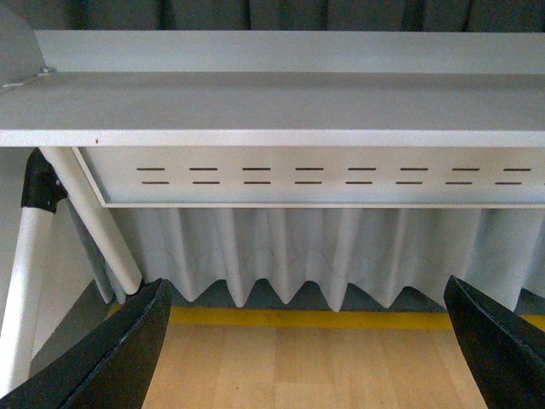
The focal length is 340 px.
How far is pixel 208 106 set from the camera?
41.9 centimetres

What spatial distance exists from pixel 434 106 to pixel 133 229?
0.589 meters

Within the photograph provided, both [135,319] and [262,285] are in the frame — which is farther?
[262,285]

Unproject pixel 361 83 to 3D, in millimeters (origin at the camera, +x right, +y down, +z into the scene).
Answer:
(129, -182, 491)

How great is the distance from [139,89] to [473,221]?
626mm

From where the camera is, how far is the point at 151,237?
0.722 m

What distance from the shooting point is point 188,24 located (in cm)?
50.3

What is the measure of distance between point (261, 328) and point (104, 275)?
0.375 meters

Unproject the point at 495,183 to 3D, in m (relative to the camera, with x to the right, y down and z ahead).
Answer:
(0.373, -0.043, 0.564)

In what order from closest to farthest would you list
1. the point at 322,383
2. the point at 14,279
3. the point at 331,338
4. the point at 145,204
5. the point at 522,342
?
the point at 522,342 → the point at 14,279 → the point at 145,204 → the point at 322,383 → the point at 331,338

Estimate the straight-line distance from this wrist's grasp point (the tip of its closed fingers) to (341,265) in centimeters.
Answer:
61.0

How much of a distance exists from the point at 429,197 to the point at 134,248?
588 millimetres

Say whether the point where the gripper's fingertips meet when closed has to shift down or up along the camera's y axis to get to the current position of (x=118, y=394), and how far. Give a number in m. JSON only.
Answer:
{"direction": "down", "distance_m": 0.019}

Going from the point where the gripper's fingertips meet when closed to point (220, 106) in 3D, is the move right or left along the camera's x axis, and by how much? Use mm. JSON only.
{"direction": "left", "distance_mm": 72}

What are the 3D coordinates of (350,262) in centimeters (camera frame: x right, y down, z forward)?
(16.0, 10.7, 69.6)

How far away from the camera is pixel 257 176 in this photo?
1.828ft

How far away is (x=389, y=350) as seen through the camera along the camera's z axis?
2.426 ft

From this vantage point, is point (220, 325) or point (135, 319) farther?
point (220, 325)

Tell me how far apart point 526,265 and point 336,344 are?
40.7 cm

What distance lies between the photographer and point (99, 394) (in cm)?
6.7

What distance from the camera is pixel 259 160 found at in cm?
54.4

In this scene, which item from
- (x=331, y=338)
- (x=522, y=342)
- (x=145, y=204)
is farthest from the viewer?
(x=331, y=338)

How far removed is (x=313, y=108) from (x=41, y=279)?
44.8 centimetres

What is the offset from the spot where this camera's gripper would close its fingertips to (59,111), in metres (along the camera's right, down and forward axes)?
(-0.267, -0.140, 0.306)

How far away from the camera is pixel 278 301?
838 millimetres

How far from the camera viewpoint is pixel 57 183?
1.754 feet

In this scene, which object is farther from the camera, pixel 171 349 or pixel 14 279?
pixel 171 349
